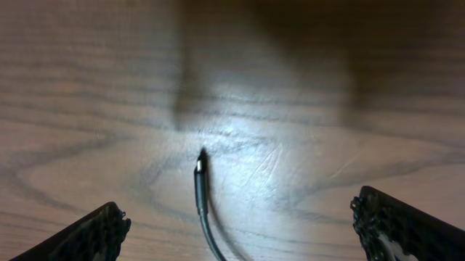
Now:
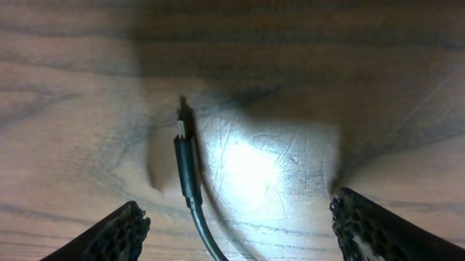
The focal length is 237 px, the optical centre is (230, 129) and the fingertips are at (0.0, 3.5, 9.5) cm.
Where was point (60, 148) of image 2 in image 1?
[114, 169]
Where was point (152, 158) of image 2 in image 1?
[177, 180]
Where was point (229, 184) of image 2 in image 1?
[226, 200]
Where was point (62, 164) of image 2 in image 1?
[112, 179]
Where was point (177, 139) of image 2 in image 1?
[196, 171]
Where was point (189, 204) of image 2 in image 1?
[199, 212]
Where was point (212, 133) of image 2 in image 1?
[218, 167]
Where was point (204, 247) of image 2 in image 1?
[206, 245]
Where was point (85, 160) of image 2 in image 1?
[129, 178]
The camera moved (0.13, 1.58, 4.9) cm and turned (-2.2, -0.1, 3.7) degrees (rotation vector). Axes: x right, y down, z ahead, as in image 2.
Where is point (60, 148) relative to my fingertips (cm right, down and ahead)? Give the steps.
Match in image 1: (114, 169)
Lens distortion: small
With the camera's turn undone = (114, 169) rotated by (2.2, 0.1, -3.7) degrees = (118, 167)
Shift in x = 118 - 60 = 58 px
Pixels from centre = 118 - 230 = -112 px
Depth = (focal length * move right - pixels from centre * move ahead) / shift = (237 * 0.13 - (-112) * 4.9) / 58 = (30.81 - (-548.8)) / 58 = 579.61 / 58 = 10.0 cm
Right of the camera = (x - centre x) * depth / focal length = (60 - 230) * 10.0 / 237 = -7.2 cm
Down from the camera = (y - centre y) * depth / focal length = (148 - 129) * 10.0 / 237 = 0.8 cm
Offset = (right, down, depth) - fingertips = (-7.2, 0.8, 10.0) - (0.0, 3.5, 9.5) = (-7.2, -2.7, 0.5) cm
Between the fingers? no
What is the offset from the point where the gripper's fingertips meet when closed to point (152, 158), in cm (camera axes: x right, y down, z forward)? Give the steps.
Match in image 1: (177, 180)
Lens distortion: small
With the camera's turn undone = (177, 180) rotated by (2.2, 0.1, -3.7) degrees = (181, 174)
Shift in x = 181 - 152 = 29 px
Pixels from centre = 181 - 230 = -49 px
Depth = (focal length * move right - pixels from centre * move ahead) / shift = (237 * 0.13 - (-49) * 4.9) / 29 = (30.81 - (-240.1)) / 29 = 270.91 / 29 = 9.3 cm
Right of the camera = (x - centre x) * depth / focal length = (152 - 230) * 9.3 / 237 = -3.1 cm
Down from the camera = (y - centre y) * depth / focal length = (158 - 129) * 9.3 / 237 = 1.1 cm
Offset = (right, down, depth) - fingertips = (-3.1, 1.1, 9.3) - (0.0, 3.5, 9.5) = (-3.1, -2.4, -0.2) cm
Between the fingers? no
